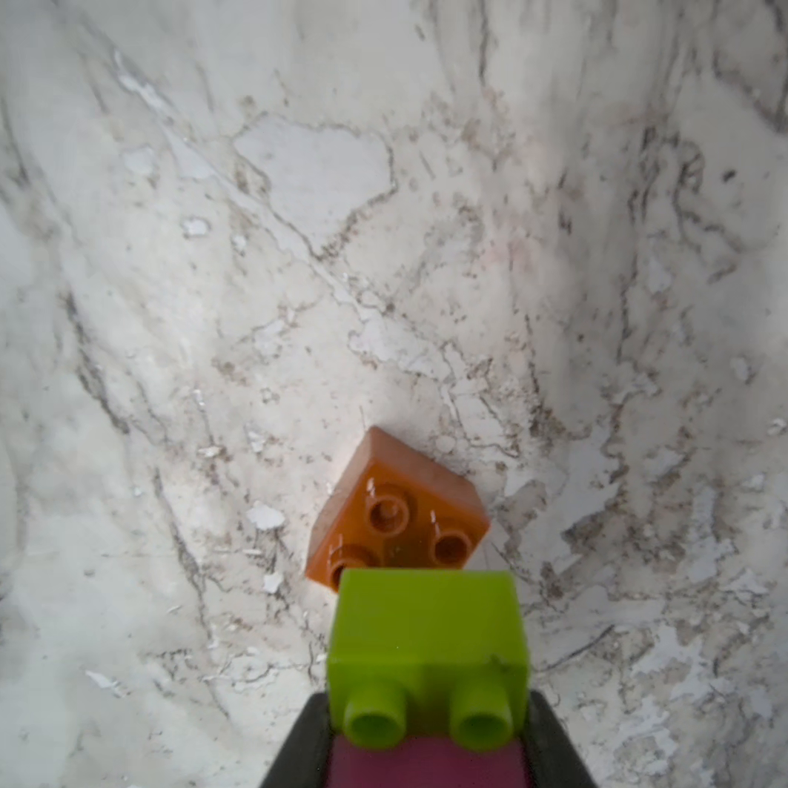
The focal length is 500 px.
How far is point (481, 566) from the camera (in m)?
0.14
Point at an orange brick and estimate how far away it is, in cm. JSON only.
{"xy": [402, 517], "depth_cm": 10.6}
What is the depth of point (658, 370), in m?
0.12
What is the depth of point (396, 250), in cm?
11.0
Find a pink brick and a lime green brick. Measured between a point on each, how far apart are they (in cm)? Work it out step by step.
Pink brick: at (426, 773), depth ≈ 7.0 cm
Lime green brick: at (426, 665), depth ≈ 7.1 cm
Gap across the image ≈ 1.4 cm
Depth gap = 7.1 − 7.0 = 0.1 cm
Straight-line distance = √(gap across the image² + depth gap²) = √(1.4² + 0.1²) = 1.4 cm
